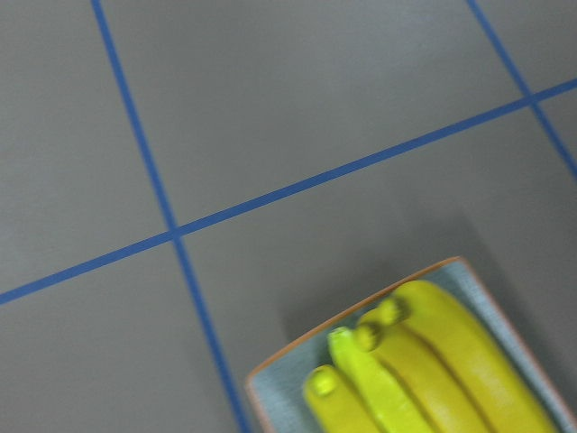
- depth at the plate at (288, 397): 33.2 centimeters
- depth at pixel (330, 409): 31.4 centimeters
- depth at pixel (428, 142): 44.0 centimeters
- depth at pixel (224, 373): 38.7 centimeters
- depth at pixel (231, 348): 39.3 centimeters
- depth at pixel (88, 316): 40.1 centimeters
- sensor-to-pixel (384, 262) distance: 41.1 centimeters
